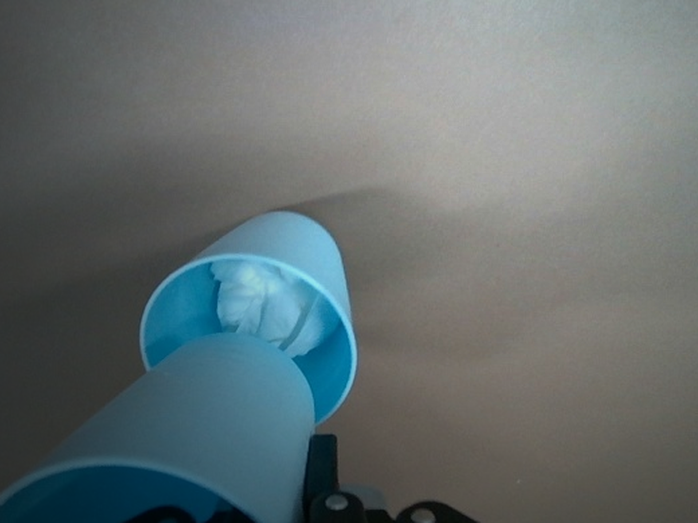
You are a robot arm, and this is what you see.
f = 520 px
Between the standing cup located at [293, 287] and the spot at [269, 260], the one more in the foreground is the spot at [269, 260].
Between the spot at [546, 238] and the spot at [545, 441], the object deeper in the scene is the spot at [545, 441].
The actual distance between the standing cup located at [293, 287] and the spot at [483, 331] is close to 11 cm.
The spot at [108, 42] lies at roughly 22 cm from the camera.
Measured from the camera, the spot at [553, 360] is 27 cm away.
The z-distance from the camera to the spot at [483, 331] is 26 cm.
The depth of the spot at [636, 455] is 29 cm.
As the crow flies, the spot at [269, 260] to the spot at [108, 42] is 13 cm.
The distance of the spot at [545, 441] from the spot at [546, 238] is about 12 cm.
